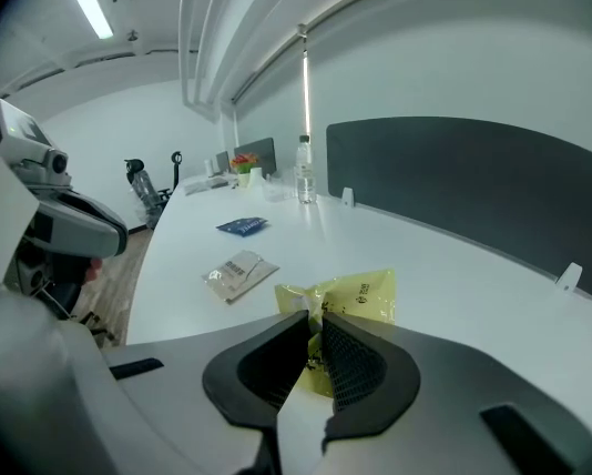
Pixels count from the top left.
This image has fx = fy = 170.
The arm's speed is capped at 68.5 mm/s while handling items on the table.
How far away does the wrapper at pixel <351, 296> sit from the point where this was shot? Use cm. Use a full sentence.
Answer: The camera's distance to the wrapper at pixel <351, 296> comes out to 11.9cm.
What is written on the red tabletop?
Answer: The tabletop is white, not red, and no writing is visible on its surface.
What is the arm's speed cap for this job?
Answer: 68.5 mm/s
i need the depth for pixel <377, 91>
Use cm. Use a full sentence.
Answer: Relative to the camera, pixel <377, 91> sits at a depth of 51.1cm.
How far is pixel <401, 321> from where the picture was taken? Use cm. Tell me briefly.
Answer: The camera's distance to pixel <401, 321> comes out to 15.7cm.
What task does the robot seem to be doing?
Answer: Picking up packets from a table
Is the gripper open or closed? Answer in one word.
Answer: Open
